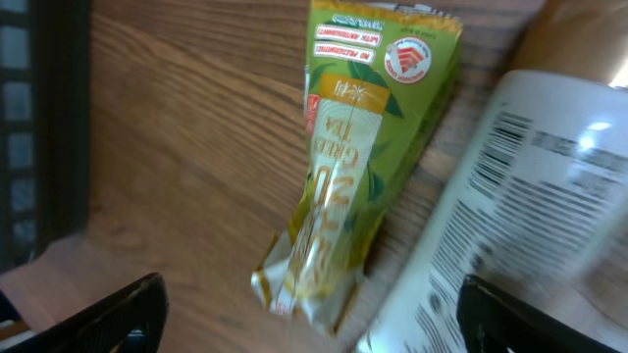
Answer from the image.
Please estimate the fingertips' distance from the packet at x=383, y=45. Something like 81mm.
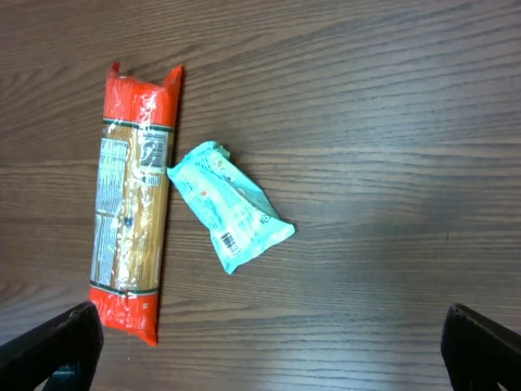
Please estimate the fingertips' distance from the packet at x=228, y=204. Something like 262mm.
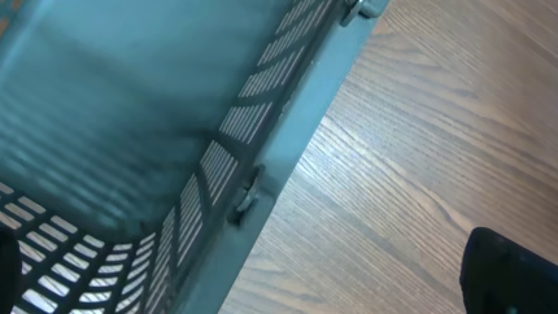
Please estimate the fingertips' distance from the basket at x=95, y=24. Something like 389mm.
